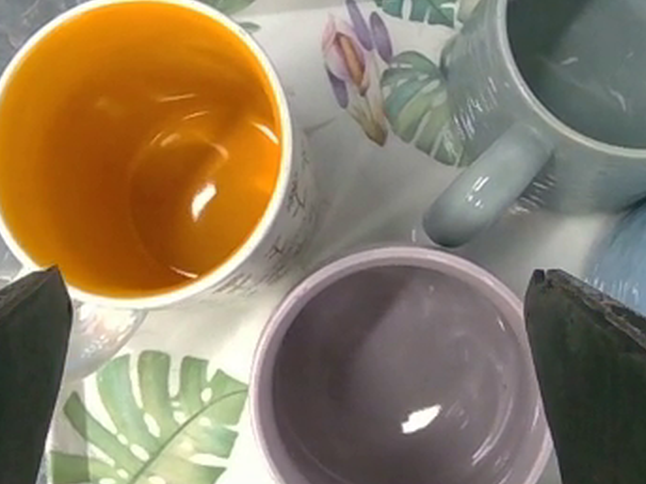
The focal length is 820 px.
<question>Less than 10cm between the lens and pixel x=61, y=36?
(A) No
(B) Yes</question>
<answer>A</answer>
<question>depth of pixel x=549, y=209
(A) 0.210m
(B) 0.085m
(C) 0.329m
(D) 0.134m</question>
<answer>C</answer>
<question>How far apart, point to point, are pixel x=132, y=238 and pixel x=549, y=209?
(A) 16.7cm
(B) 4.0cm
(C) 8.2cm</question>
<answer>A</answer>
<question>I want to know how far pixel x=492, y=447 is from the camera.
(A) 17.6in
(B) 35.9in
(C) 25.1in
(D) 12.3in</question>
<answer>D</answer>
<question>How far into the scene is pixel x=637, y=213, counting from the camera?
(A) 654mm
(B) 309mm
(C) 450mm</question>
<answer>B</answer>
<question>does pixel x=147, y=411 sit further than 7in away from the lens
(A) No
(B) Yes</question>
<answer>B</answer>
